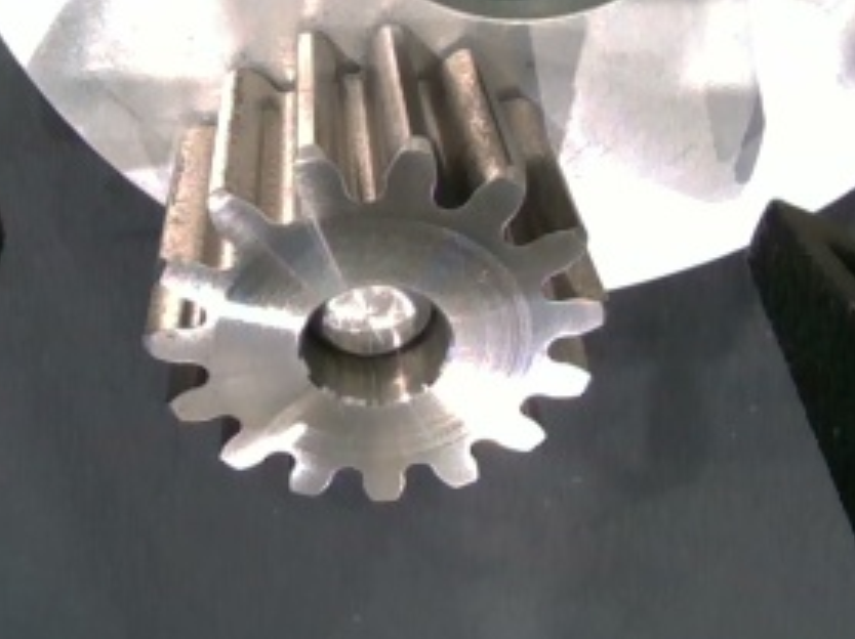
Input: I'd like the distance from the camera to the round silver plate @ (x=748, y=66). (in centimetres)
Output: 12.7 cm
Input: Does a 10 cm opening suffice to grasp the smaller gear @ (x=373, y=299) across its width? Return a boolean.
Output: true
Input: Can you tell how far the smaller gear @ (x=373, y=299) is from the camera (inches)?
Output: 4.4 in
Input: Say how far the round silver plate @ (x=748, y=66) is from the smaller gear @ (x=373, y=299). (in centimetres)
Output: 5.9 cm
